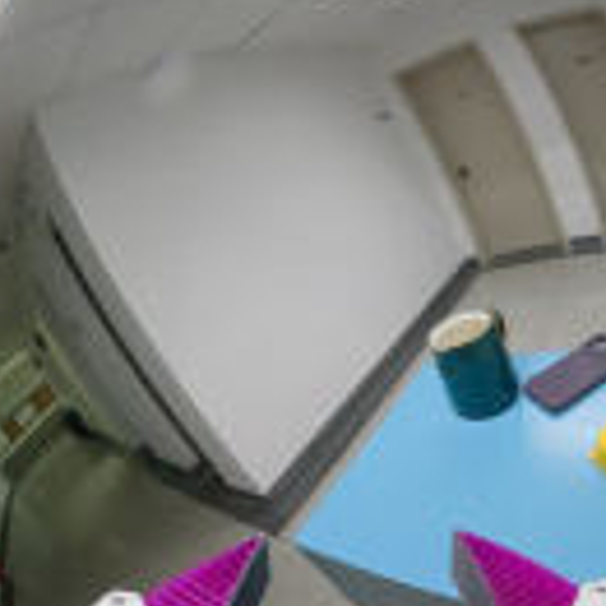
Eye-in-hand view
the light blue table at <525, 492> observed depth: 0.332 meters
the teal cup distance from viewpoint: 0.456 meters
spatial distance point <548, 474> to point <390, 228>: 2.854 meters
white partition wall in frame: Y
